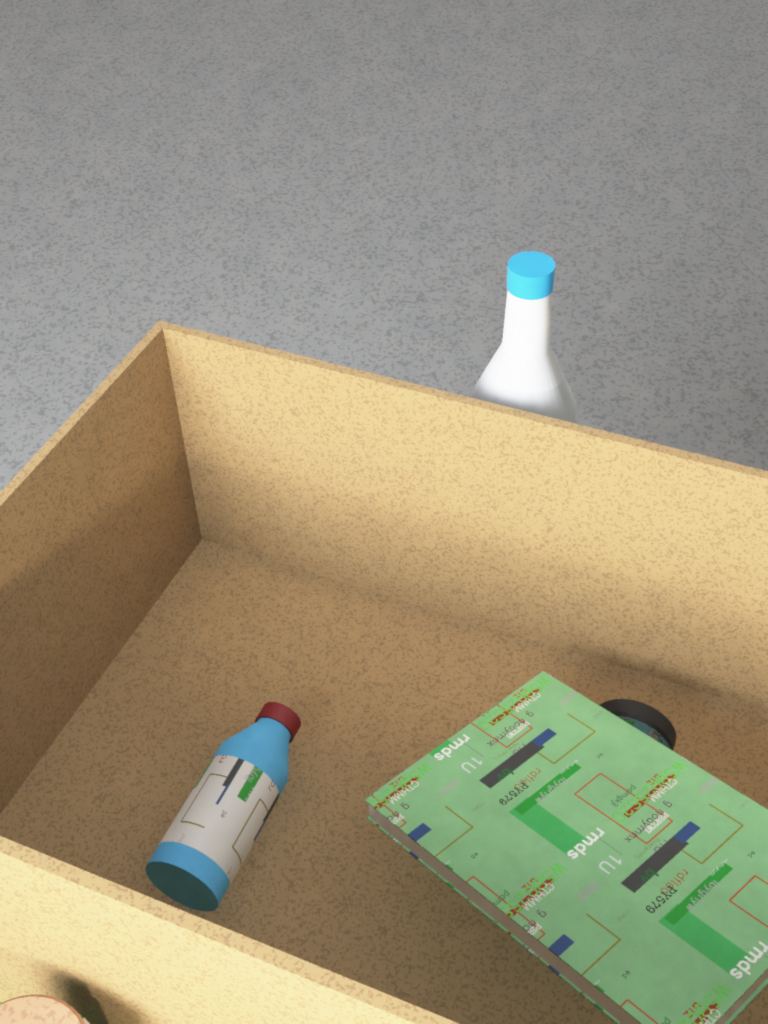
Taking depth into account, what's the distance between the point at (212, 214) and the bottle at pixel (225, 812)?

roughly 217.1 centimetres

How far is the point at (634, 4) to the point at (613, 937)?

roughly 334.1 centimetres

What depth does the camera see the bottle at pixel (225, 812) at?

roughly 79.3 centimetres

From where this photo was taken, how far away is the point at (634, 4)?

roughly 351.0 centimetres

quick q: the point at (613, 937) farther from cam than the point at (212, 214)?

no

